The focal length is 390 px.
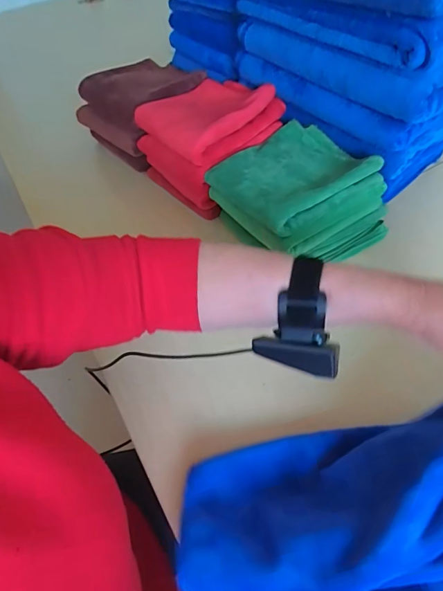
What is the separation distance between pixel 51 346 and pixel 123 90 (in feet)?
1.847

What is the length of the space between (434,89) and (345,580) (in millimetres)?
453

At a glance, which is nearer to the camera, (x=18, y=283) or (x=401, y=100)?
(x=18, y=283)

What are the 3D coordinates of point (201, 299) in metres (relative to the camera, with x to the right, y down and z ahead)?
(-0.016, 0.003, 0.299)

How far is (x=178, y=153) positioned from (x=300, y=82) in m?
0.186

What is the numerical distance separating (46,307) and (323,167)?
1.242 ft

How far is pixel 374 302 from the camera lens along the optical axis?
0.274 meters

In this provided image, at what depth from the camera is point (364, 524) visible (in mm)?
272

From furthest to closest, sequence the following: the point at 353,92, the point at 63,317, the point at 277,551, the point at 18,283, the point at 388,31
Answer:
the point at 353,92
the point at 388,31
the point at 277,551
the point at 63,317
the point at 18,283

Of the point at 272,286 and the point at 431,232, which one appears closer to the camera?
the point at 272,286

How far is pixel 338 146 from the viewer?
1.694ft

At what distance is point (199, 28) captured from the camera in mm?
656

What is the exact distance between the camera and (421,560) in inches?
9.87

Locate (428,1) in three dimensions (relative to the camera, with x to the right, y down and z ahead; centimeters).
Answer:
(18.0, -25.6, 33.8)

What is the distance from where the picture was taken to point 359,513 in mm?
279

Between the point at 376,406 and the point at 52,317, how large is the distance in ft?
1.156

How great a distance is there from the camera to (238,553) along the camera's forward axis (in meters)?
0.282

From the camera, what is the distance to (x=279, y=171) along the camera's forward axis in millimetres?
481

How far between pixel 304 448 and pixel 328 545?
0.083 metres

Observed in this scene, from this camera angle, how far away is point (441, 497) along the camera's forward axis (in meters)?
0.262

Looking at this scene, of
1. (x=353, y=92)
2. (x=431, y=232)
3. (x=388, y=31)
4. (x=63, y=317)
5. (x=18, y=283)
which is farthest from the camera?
(x=431, y=232)

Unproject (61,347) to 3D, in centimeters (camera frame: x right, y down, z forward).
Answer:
(-11.1, 3.6, 26.9)
